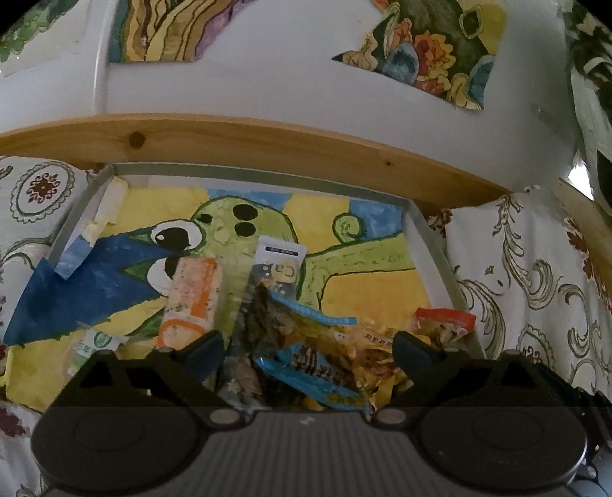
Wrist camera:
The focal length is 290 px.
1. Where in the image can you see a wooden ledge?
(268,138)
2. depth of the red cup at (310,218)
No red cup in view.
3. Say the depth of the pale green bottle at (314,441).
Not found.
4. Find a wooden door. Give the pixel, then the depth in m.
Not visible.
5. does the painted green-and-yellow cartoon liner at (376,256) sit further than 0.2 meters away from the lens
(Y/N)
Y.
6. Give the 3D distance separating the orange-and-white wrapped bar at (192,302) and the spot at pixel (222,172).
0.16 meters.
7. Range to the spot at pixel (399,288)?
0.27 meters.
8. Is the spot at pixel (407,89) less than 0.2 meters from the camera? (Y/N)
N.
